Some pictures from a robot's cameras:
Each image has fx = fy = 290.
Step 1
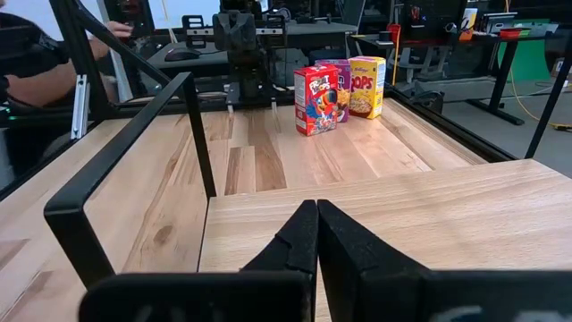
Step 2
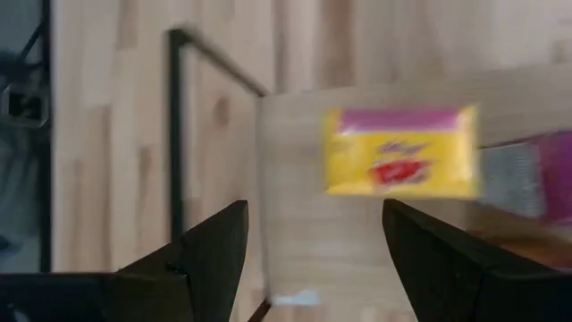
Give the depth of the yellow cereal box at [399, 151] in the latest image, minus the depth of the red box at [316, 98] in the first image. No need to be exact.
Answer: -17 inches
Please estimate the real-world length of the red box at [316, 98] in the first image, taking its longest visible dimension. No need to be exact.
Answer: approx. 5 inches
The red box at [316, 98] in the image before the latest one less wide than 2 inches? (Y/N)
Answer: N
